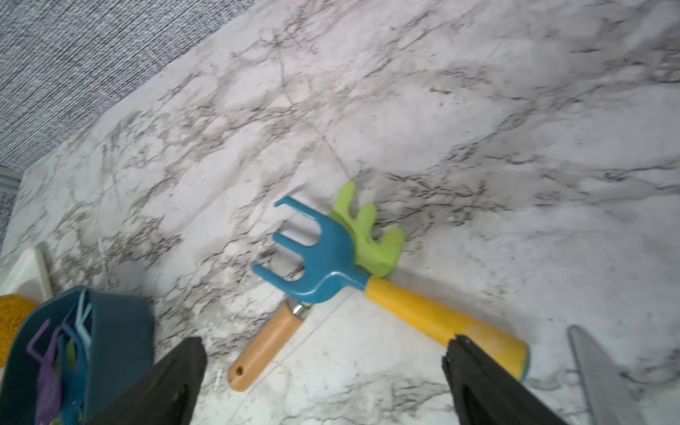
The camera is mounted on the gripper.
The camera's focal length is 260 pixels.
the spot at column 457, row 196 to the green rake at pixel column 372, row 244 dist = 8 cm.
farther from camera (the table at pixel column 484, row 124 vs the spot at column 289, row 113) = The spot at column 289, row 113.
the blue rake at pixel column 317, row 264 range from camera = 21 cm.
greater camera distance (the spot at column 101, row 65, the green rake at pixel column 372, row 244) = The spot at column 101, row 65.
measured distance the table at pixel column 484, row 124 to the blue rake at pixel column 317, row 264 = 18 cm.
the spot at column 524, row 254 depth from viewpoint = 19 cm.
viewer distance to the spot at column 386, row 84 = 26 cm.
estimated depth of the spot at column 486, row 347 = 16 cm.
